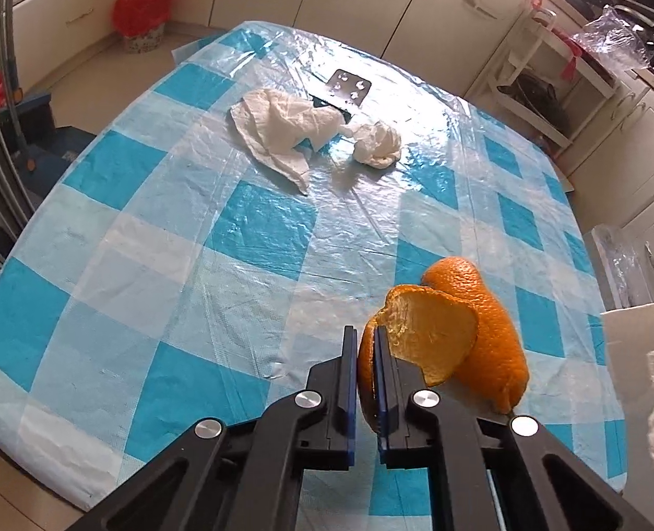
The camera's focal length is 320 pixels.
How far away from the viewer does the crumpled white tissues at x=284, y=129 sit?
0.211 metres

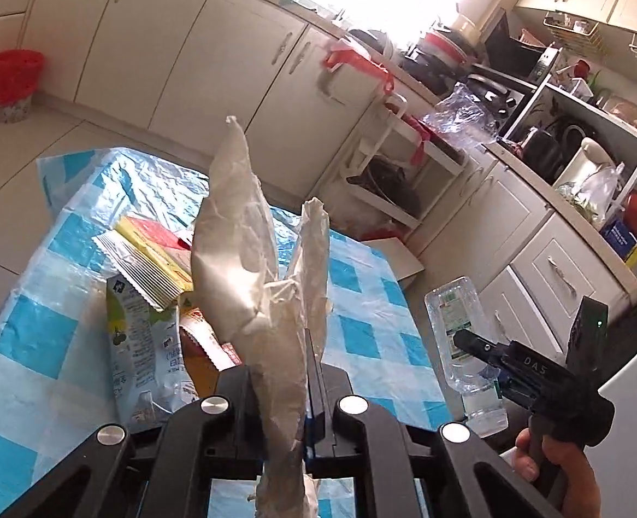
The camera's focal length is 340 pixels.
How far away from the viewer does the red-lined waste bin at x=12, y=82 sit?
0.681 metres

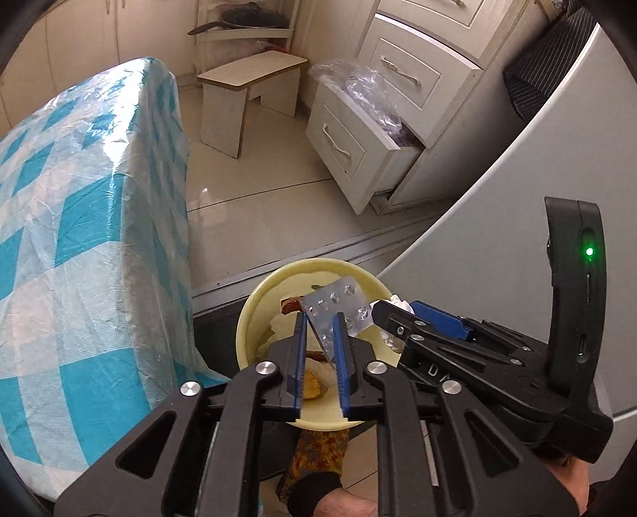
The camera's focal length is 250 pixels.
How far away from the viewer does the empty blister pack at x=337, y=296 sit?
0.156 metres

